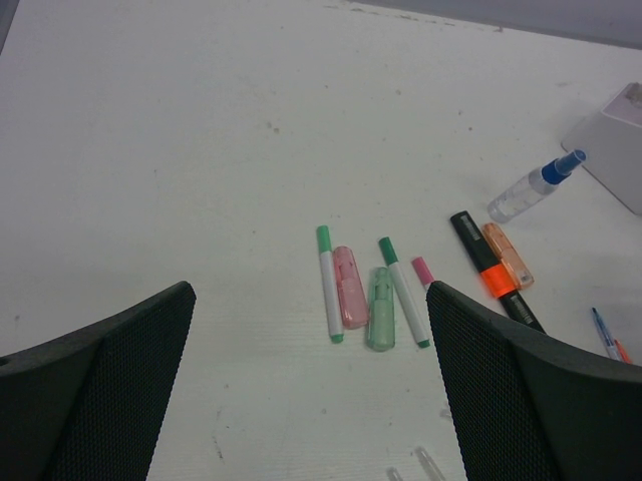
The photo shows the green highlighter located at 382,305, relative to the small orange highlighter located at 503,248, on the left.
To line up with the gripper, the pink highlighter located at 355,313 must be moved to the left in this image.
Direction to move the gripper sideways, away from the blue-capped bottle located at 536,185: left.
